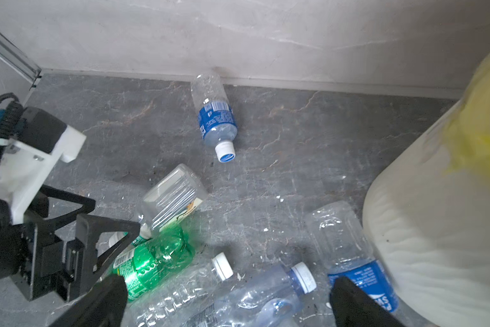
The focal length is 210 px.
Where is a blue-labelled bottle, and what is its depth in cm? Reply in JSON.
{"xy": [344, 247], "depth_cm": 26.1}
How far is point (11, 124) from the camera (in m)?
0.172
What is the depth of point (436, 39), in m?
0.325
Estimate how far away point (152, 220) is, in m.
0.312
